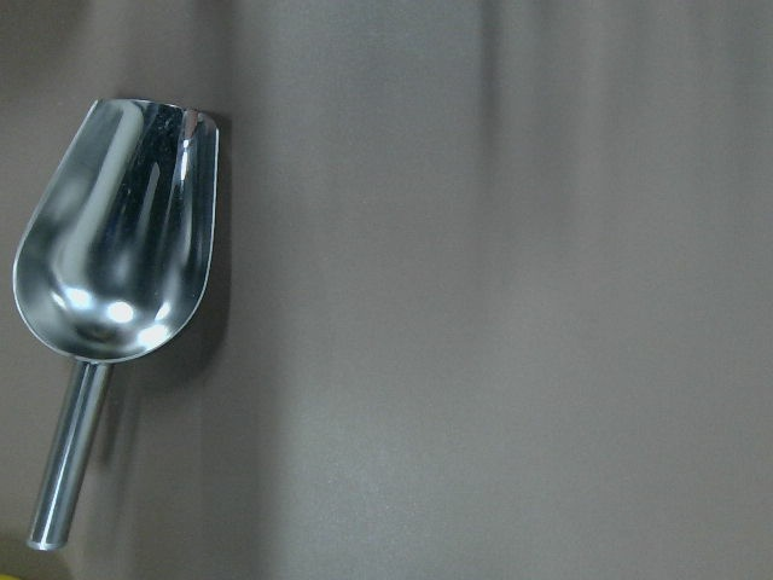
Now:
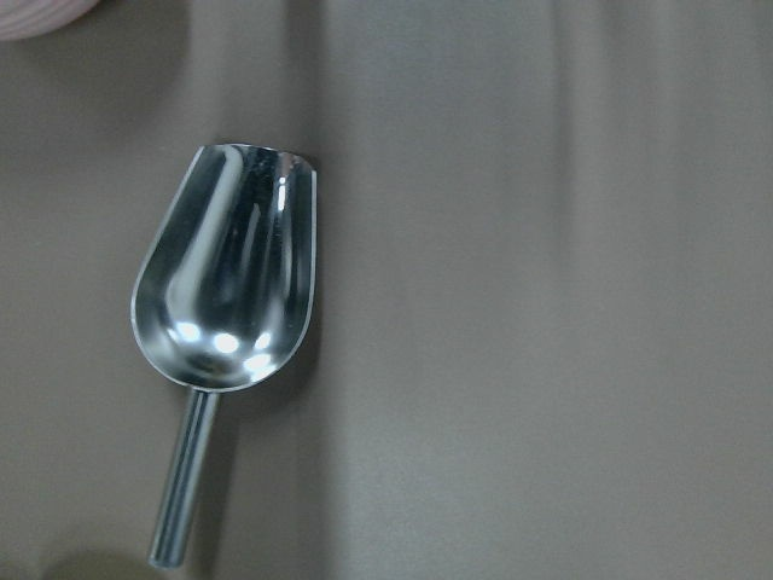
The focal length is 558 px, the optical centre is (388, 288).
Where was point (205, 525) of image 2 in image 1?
[105, 505]
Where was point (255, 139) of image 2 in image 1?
[159, 97]
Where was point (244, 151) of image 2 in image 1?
[144, 108]
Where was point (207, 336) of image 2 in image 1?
[99, 304]
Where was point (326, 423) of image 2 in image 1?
[234, 399]
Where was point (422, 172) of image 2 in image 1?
[338, 136]
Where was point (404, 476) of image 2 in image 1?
[315, 455]
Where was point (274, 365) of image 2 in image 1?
[169, 335]
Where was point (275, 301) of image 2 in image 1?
[174, 269]
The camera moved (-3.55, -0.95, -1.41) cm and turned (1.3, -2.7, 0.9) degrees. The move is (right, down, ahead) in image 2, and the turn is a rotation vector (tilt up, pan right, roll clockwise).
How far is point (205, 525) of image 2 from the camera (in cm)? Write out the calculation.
Match in image 1: (105, 505)
Lens distortion: small
Corrected for the turn = (105, 505) rotated by (-1.3, 2.7, -0.9) degrees = (138, 519)
Disparity in x = 138 - 205 = -67 px
Pixels from centre = 138 - 388 = -250 px
Depth = (focal length · move right - pixels from centre · move ahead) / disparity = (558 · (-3.55) - (-250) · (-1.41)) / (-67) = (-1980.9 - 352.5) / (-67) = -2333.4 / (-67) = 34.8 cm
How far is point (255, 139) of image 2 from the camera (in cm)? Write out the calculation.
Match in image 1: (159, 97)
Lens distortion: small
Corrected for the turn = (159, 97) rotated by (-1.3, 2.7, -0.9) degrees = (188, 118)
Disparity in x = 188 - 255 = -67 px
Pixels from centre = 188 - 388 = -200 px
Depth = (focal length · move right - pixels from centre · move ahead) / disparity = (558 · (-3.55) - (-200) · (-1.41)) / (-67) = (-1980.9 - 282) / (-67) = -2262.9 / (-67) = 33.8 cm
